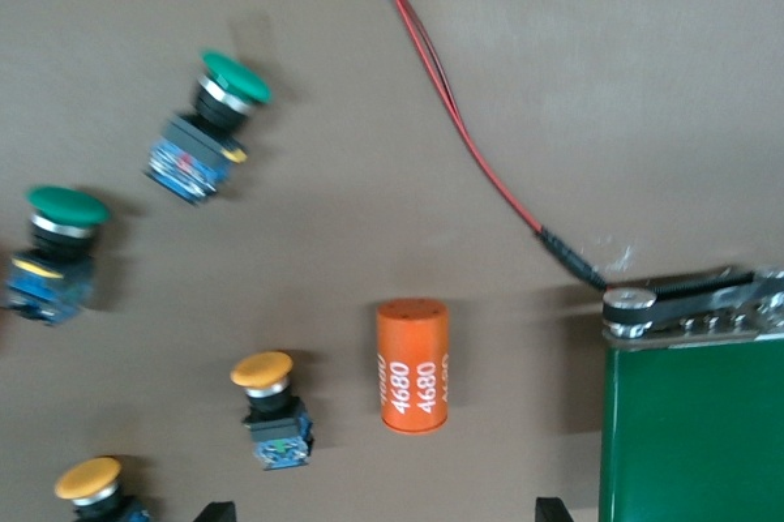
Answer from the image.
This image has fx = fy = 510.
- For the green-capped button at (230,75) to come late in a sideways sweep across the picture, which side should the sweep start on, left or right?
a) left
b) right
- b) right
- Which side border of the image, left or right, has less space between it and the yellow-capped button at (258,371)?
a) right
b) left
- b) left
- Would shifting the gripper slightly leftward, as seen by the camera, bring it nearer to the yellow-capped button at (258,371)?
a) no
b) yes
- b) yes
- Sorting the printed orange cylinder at (412,325) and the green-capped button at (230,75) by pixel row counted from the top, largest first, which ends up first in the list: the green-capped button at (230,75) or the printed orange cylinder at (412,325)?
a) the printed orange cylinder
b) the green-capped button
- a) the printed orange cylinder
- From the camera's view, which way should the gripper move to get away from the green-capped button at (230,75): left or right?
a) left
b) right
- b) right
- Suppose the photo fades out column by column, beginning on the left. Is the yellow-orange-capped button at (82,482) gone before the middle of the picture?
a) yes
b) no
- a) yes
